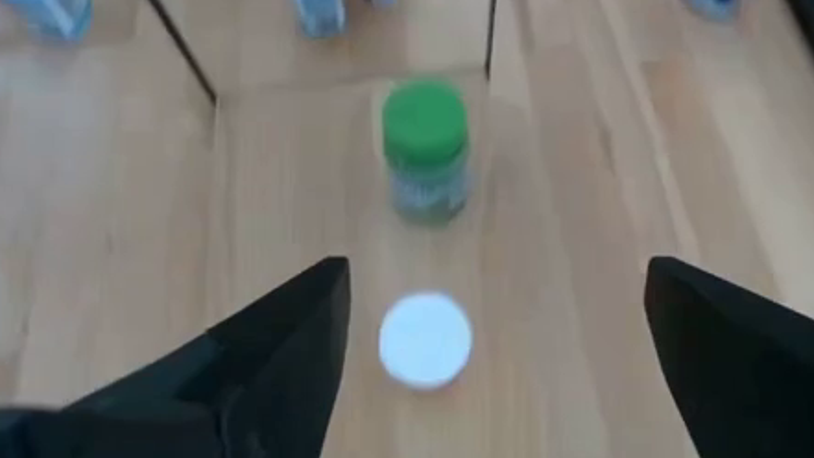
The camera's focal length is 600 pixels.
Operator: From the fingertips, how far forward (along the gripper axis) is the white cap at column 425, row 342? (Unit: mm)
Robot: 154 millimetres
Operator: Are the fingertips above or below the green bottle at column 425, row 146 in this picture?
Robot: below
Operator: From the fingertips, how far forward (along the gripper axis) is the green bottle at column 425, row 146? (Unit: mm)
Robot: 202 millimetres
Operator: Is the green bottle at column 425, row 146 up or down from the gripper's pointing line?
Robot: down
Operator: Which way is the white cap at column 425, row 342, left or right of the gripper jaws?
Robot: left
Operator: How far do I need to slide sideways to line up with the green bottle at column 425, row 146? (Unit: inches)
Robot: left by 0.9 inches
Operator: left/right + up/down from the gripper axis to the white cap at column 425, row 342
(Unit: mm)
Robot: left by 23 millimetres, down by 118 millimetres
